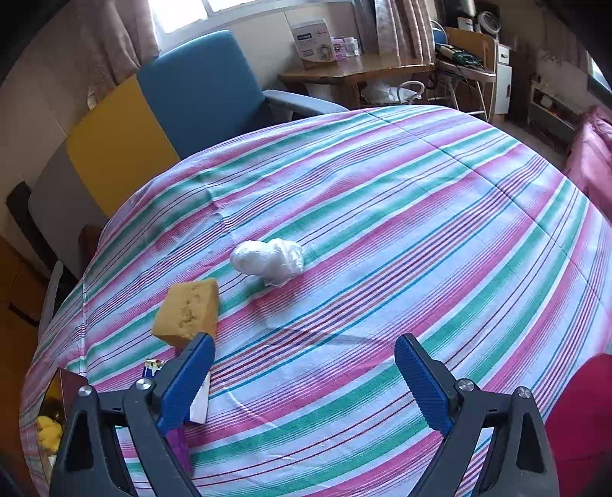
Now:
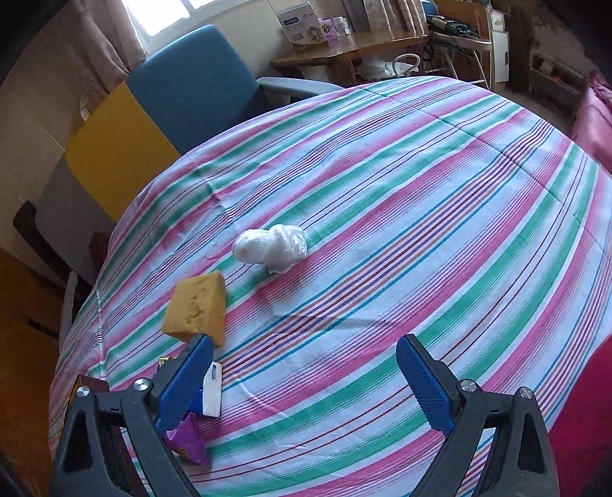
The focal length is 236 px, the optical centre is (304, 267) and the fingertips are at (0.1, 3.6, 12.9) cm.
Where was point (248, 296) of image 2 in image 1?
[241, 306]
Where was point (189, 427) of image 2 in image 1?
[175, 432]
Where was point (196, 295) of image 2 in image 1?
[189, 300]
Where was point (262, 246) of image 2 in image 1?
[262, 258]
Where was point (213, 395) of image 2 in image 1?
[200, 402]
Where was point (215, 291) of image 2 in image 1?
[210, 298]
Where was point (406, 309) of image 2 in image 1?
[396, 328]
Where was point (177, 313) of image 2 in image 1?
[169, 316]
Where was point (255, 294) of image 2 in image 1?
[249, 304]
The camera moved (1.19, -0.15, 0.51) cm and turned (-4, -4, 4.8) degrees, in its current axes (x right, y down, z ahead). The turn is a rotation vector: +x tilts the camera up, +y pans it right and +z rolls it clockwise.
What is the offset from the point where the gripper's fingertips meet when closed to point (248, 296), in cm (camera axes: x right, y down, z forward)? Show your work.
Same point in image 1: (241, 306)
Lens distortion: small
Corrected for the turn = (241, 306) rotated by (4, 4, -4.8) degrees = (262, 293)
Disparity in x = 262 − 248 = 14 px
Pixels from centre = 262 − 304 = -42 px
Depth = (focal length × move right − pixels from centre × move ahead) ÷ disparity = (236 × 1.19 − (-42) × 0.51) ÷ 14 = (280.84 − (-21.42)) ÷ 14 = 302.26 ÷ 14 = 21.6 cm
Right of the camera ≈ -5.3 cm
Down from the camera ≈ 2.8 cm
From the fingertips = (right, down, depth) − fingertips = (-5.3, 2.8, 21.6) − (0.1, 3.6, 12.9) = (-5.4, -0.8, 8.7) cm
Would closing now pinch that exact spot? no
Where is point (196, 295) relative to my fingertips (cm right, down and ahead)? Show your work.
Same point in image 1: (189, 300)
Lens distortion: small
Corrected for the turn = (189, 300) rotated by (4, 4, -4.8) degrees = (212, 291)
Disparity in x = 212 − 196 = 16 px
Pixels from centre = 212 − 304 = -92 px
Depth = (focal length × move right − pixels from centre × move ahead) ÷ disparity = (236 × 1.19 − (-92) × 0.51) ÷ 16 = (280.84 − (-46.92)) ÷ 16 = 327.76 ÷ 16 = 20.5 cm
Right of the camera ≈ -10.2 cm
Down from the camera ≈ 2.6 cm
From the fingertips = (right, down, depth) − fingertips = (-10.2, 2.6, 20.5) − (0.1, 3.6, 12.9) = (-10.3, -1.0, 7.6) cm
Would closing now pinch that exact spot? no
